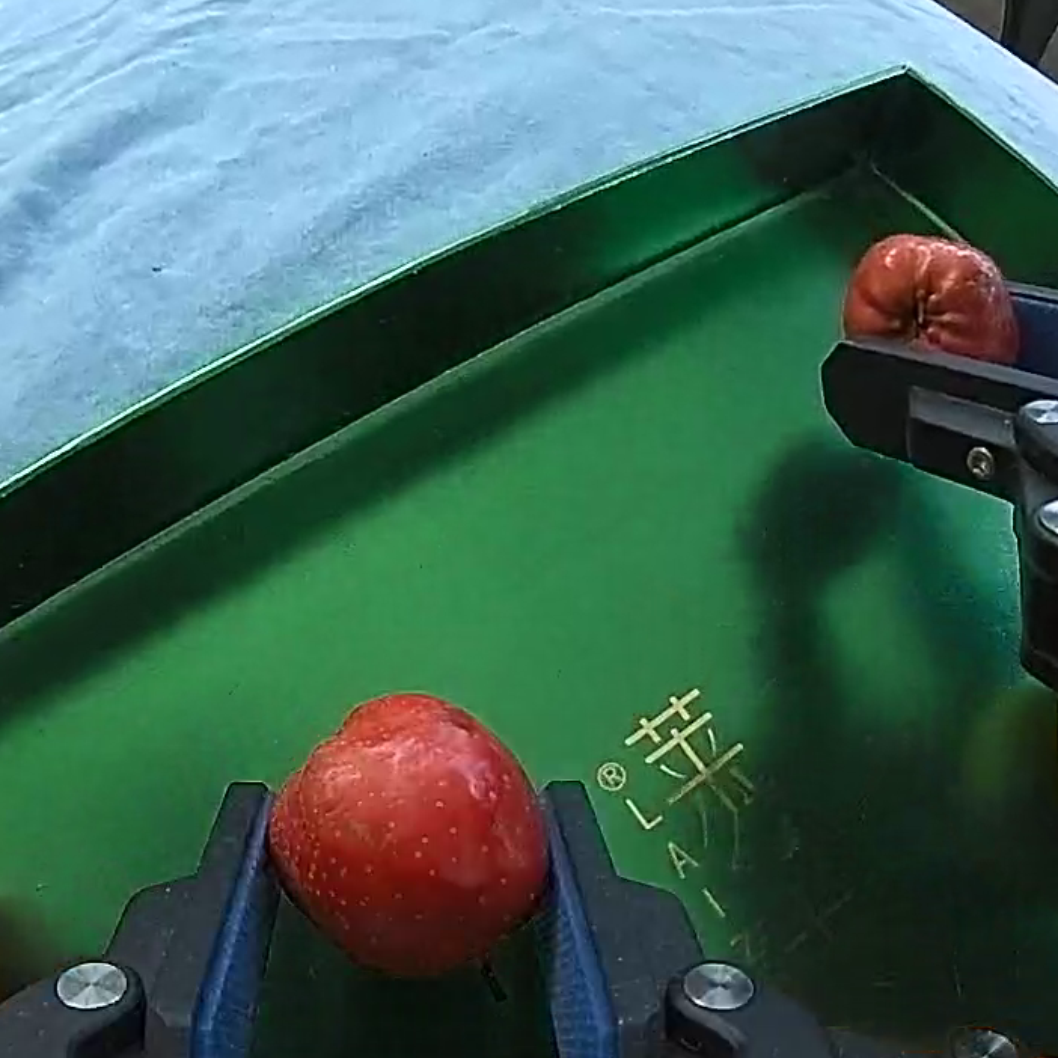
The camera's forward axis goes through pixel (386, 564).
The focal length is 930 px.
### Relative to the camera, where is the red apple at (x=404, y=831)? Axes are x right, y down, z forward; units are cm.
(0.1, 2.8, 9.7)

